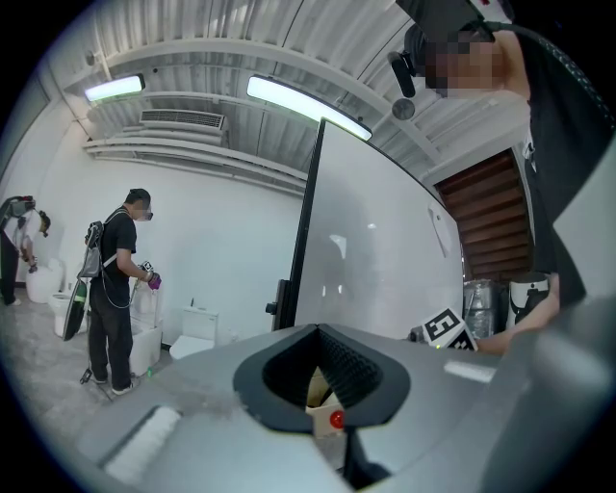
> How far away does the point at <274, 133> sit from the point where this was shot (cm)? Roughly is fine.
~155 centimeters.
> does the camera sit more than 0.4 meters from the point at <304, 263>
No.
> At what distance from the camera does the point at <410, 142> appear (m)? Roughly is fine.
~1.32 meters.
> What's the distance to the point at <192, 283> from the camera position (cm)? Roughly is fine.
~149 centimeters.
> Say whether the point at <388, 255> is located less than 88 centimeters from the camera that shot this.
Yes.
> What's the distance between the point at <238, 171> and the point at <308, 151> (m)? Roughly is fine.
~1.09 meters.
